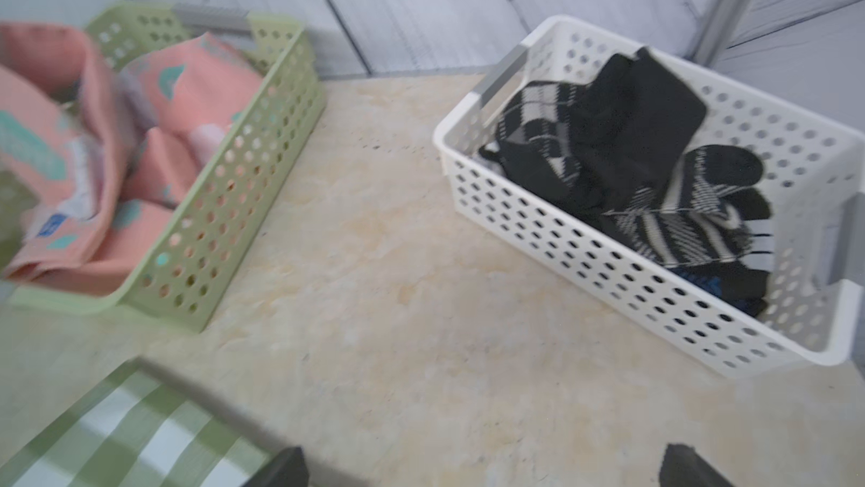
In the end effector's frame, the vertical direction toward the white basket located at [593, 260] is down.
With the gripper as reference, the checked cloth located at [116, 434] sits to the left.
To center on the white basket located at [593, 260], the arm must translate right.
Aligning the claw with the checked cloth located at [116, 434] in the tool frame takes 24.3 cm left and 11.8 cm down.
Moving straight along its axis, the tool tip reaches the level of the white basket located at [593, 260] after 17.5 cm.
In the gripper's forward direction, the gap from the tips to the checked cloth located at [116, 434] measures 9.5 cm.
